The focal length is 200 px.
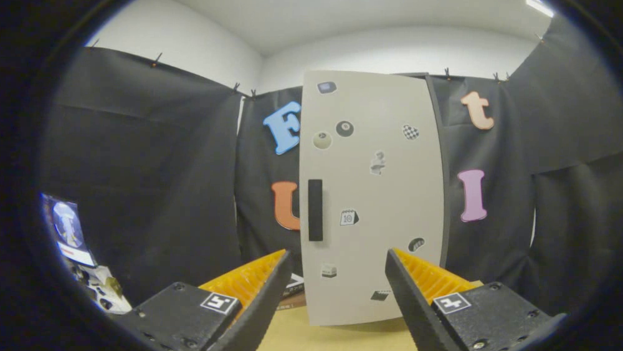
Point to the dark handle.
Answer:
[315,209]

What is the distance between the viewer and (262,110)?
1.37m

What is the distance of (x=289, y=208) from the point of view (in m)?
1.13

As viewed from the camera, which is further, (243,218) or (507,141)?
(243,218)

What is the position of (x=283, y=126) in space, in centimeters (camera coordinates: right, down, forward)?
(-18.8, -36.3, 128.0)

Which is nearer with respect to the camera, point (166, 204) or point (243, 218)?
point (166, 204)

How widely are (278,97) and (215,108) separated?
44.7 cm

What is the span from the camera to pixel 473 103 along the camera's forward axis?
0.85 metres

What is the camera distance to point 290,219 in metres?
1.11

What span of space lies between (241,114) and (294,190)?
0.79m

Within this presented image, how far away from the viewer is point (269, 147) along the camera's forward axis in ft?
4.24

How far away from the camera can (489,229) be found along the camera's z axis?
2.436 ft

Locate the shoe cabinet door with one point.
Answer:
(373, 196)

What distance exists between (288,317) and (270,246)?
1.874ft

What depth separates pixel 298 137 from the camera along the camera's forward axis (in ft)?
4.01

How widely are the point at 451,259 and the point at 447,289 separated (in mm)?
1083

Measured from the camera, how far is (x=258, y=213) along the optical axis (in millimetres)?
1200

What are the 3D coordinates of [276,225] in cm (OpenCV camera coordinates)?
(-20.6, 32.9, 114.6)
